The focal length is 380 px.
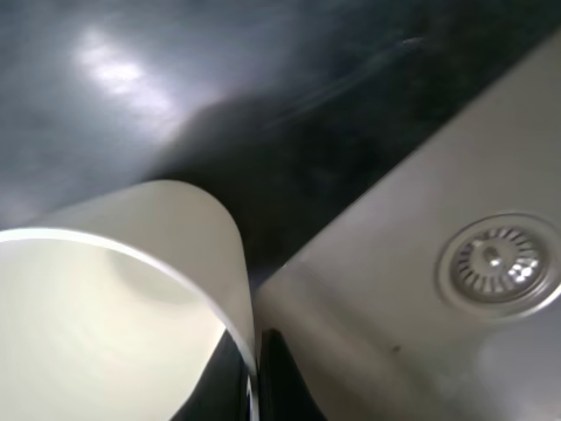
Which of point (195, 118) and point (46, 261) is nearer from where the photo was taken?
point (46, 261)

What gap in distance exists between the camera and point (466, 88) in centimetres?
13.8

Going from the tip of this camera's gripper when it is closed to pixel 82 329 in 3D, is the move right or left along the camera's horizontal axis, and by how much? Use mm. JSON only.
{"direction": "left", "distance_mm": 51}

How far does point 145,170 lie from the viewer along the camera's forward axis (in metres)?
0.152

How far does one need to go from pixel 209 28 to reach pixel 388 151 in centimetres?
7.8

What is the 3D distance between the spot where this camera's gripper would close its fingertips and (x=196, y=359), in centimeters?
3.5

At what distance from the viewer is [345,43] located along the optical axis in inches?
5.23

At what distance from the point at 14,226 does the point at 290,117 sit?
0.134 meters

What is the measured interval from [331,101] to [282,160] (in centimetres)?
2.8

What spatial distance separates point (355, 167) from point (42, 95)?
0.412 ft

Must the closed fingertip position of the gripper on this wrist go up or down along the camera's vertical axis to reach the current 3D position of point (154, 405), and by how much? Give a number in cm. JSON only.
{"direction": "down", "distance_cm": 2.3}

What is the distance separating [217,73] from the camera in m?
0.137

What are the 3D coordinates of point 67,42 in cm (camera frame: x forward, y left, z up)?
(13.5, 7.9, 6.2)

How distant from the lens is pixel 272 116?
0.468 ft

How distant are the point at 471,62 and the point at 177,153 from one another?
4.33 inches

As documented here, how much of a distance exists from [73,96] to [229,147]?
64 mm

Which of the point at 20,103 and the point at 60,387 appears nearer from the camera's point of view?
the point at 60,387

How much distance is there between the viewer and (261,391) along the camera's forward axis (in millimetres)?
71

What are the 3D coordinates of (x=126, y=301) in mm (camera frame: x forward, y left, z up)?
(125, 52, -31)

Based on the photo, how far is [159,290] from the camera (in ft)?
0.449

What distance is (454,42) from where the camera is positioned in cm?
13.2

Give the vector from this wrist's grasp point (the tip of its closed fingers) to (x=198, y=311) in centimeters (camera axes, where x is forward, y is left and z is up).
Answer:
(4.1, 2.3, -0.6)

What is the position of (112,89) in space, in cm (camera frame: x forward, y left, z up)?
(14.1, 6.4, 4.6)

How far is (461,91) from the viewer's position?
138mm

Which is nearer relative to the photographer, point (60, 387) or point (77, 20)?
point (60, 387)
